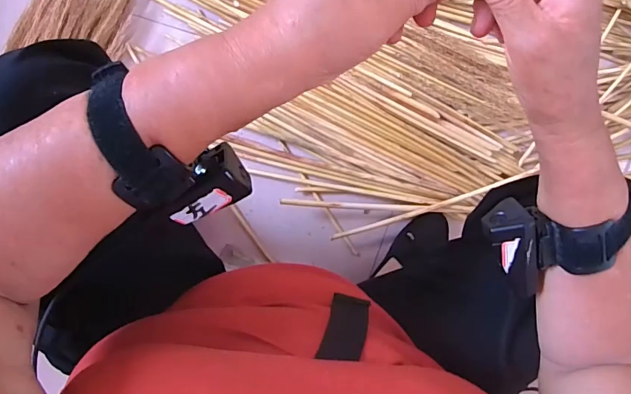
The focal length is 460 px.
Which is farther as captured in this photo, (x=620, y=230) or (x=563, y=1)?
(x=620, y=230)

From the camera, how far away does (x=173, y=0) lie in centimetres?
62.3

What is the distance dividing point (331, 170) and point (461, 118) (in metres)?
0.210

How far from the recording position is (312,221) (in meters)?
0.691

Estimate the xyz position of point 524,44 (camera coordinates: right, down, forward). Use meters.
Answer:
(0.102, -0.071, 0.197)

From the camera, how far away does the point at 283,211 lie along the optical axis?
682 millimetres

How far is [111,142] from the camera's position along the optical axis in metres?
0.201

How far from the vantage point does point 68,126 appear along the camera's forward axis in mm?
198

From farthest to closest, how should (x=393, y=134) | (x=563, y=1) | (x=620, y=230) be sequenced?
(x=393, y=134) → (x=620, y=230) → (x=563, y=1)

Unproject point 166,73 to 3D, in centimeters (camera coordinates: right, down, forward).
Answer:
(-7.0, -5.5, 20.0)

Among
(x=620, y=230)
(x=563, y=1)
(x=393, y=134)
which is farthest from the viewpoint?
(x=393, y=134)

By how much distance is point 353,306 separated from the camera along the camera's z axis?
14.76 inches

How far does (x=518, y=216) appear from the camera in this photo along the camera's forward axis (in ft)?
0.899

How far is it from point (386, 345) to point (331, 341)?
5.1 cm

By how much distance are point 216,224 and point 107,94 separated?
1.577ft

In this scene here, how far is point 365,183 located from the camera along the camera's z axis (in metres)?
0.665

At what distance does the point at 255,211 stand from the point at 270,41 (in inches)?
19.67

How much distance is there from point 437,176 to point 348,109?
0.560ft

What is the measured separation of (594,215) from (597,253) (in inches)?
1.19

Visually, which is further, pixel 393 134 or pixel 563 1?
pixel 393 134

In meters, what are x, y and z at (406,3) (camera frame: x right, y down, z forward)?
(0.044, -0.093, 0.204)

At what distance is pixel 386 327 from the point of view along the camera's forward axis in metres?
0.377
